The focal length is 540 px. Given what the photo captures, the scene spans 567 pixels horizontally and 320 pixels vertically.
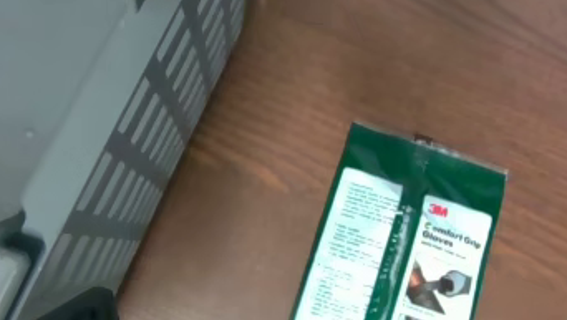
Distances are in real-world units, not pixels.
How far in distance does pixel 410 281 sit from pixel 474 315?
61 millimetres

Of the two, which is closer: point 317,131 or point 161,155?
point 161,155

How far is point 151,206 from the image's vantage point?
37.8 cm

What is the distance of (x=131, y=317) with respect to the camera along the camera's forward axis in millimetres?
428

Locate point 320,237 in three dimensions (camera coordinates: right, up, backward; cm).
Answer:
(3.1, -6.1, -43.2)

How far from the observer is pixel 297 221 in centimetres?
44.0

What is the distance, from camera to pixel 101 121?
0.185 meters

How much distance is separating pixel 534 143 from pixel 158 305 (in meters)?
0.338

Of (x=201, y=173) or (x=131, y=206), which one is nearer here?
(x=131, y=206)

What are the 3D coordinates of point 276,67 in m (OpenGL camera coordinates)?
(-0.005, 0.081, -0.466)

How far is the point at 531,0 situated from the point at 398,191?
0.226 meters

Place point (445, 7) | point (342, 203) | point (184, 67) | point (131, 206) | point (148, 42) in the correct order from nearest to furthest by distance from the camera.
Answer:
point (148, 42) → point (184, 67) → point (131, 206) → point (342, 203) → point (445, 7)

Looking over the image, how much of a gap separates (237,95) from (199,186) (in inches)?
3.25

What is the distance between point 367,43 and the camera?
470 mm

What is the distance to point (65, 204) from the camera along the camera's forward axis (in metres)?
0.177

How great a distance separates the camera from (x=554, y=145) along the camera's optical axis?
450 mm

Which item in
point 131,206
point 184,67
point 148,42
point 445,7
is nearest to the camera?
point 148,42

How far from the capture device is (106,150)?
7.55 inches

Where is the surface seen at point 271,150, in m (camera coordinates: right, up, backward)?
(-0.009, 0.009, -0.452)

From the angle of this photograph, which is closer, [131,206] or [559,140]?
[131,206]

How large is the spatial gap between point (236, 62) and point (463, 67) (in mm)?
201

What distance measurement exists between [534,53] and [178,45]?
1.139ft

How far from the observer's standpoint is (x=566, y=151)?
0.448 metres
